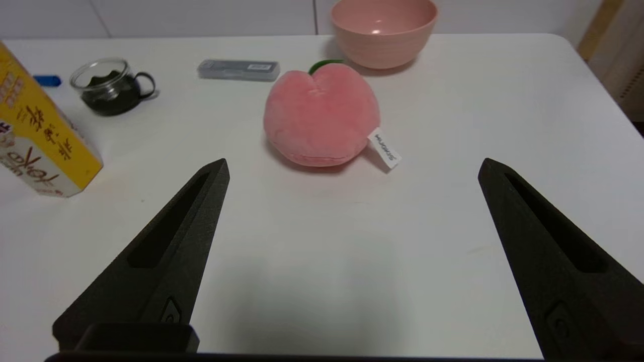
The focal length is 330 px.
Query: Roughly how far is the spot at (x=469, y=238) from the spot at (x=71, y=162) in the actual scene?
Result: 41.4 centimetres or so.
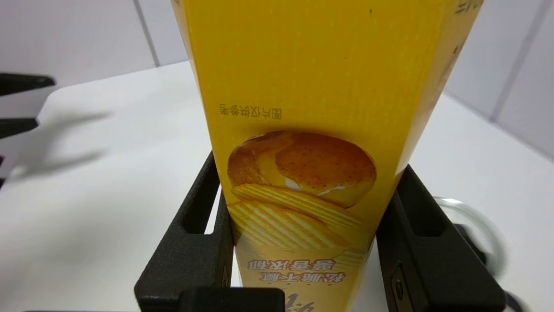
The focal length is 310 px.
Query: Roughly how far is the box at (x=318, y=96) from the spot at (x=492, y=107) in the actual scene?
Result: 42.8 centimetres or so.
